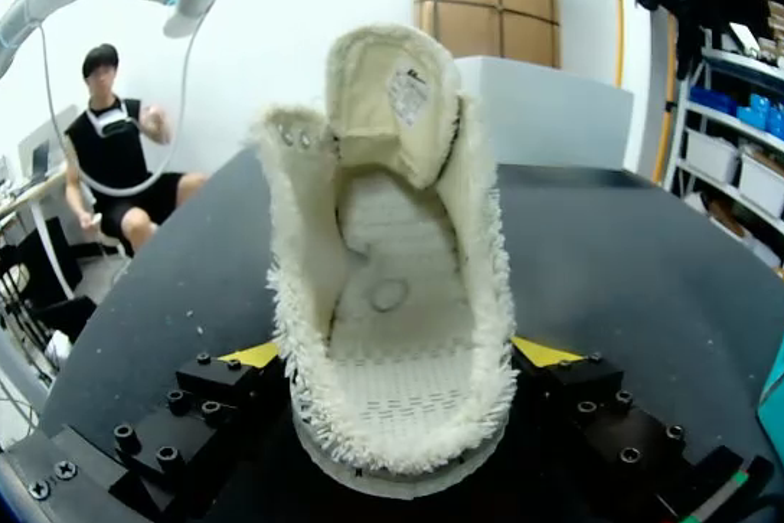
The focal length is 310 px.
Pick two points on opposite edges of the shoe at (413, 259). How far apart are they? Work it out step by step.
Real size ≈ 7.4 cm
Endpoints: (270, 275), (504, 250)
Apparent size = √((504 − 270)² + (275 − 250)²) = 235 px
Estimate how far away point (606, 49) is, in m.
1.43
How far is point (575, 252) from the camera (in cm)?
19.9
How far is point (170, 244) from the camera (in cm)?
20.3
